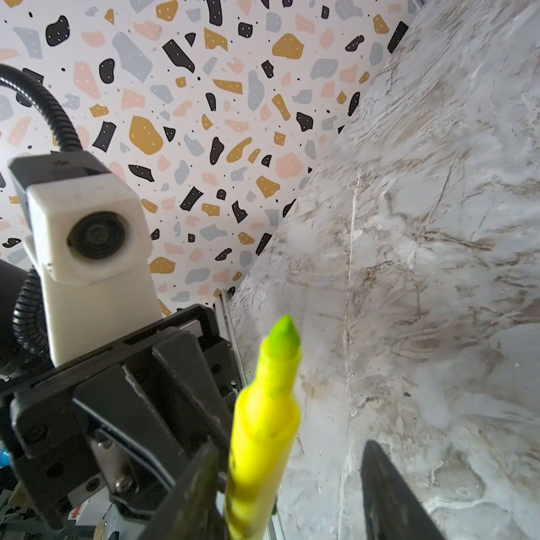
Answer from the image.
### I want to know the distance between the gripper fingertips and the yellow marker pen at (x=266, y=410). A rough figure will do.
4 centimeters

